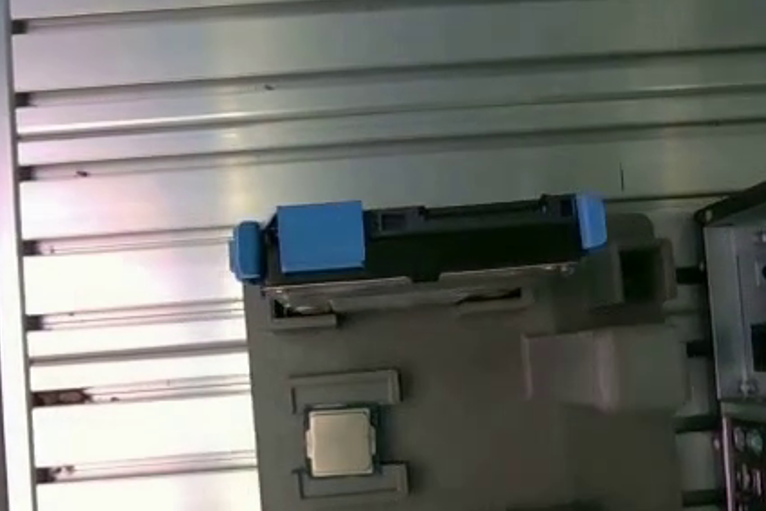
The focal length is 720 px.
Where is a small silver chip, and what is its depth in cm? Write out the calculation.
Pixel: (342, 436)
Edge pixels: (306, 442), (373, 442)
Apparent span = 373 − 306 = 67 px
True span ≈ 3.3 cm
Depth = focal length × true span / apparent span = 720 × 3.3 / 67 = 35.5 cm
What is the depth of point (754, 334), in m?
0.355
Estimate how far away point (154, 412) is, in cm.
37.5
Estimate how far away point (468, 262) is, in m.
0.224
